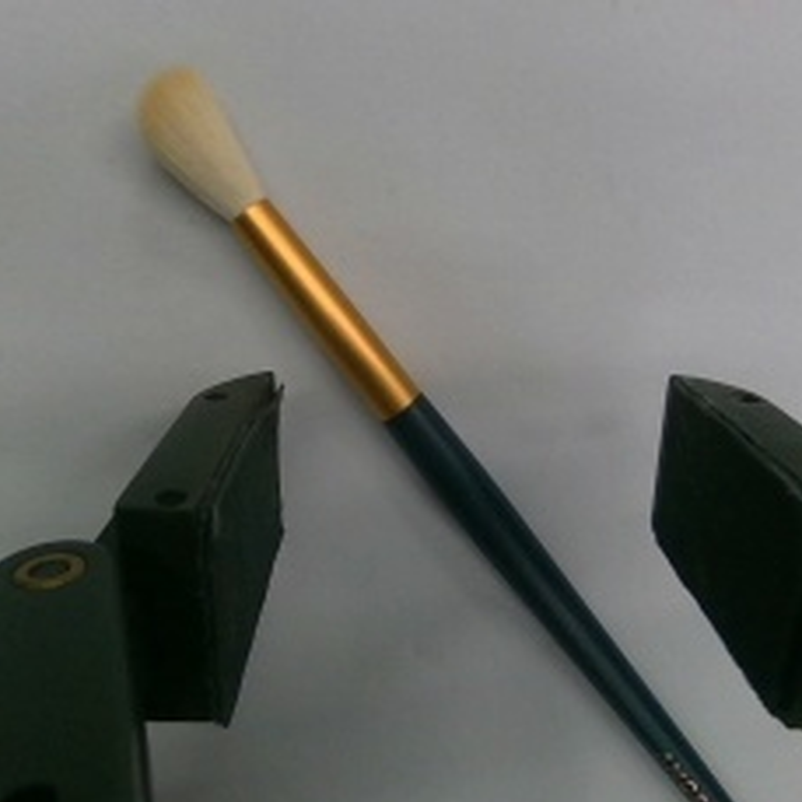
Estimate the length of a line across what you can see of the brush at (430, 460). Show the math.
True span ≈ 12.1 cm
Opposite edges: (152, 80), (616, 713)
Span in pixels = √((616 − 152)² + (713 − 80)²) = 785 px
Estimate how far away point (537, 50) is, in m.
0.119
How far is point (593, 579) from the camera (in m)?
0.127
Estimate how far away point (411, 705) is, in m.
0.123
